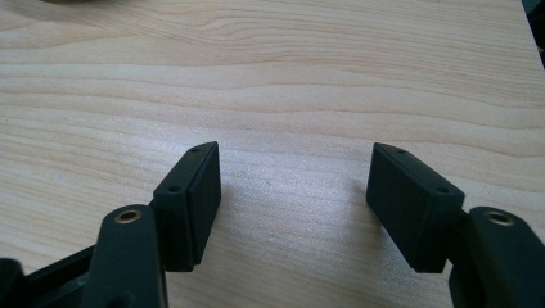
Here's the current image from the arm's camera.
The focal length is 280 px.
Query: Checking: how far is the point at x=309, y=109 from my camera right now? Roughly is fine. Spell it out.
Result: Thirteen centimetres
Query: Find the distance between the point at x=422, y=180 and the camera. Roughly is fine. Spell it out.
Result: Seven centimetres
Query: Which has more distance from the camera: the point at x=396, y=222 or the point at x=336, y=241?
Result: The point at x=336, y=241
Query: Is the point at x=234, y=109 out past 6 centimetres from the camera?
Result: Yes
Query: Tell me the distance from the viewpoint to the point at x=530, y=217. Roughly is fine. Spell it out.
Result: Eleven centimetres
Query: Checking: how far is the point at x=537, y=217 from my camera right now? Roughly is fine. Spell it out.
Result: Eleven centimetres
